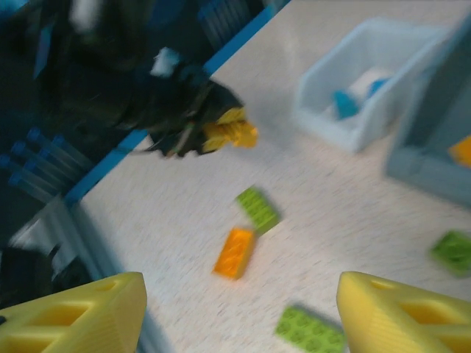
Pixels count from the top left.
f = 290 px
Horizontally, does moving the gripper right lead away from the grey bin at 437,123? No
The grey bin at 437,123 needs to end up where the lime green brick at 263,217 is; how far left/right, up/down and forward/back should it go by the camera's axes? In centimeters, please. 21.5 left, then 11.9 down, then 1.6 forward
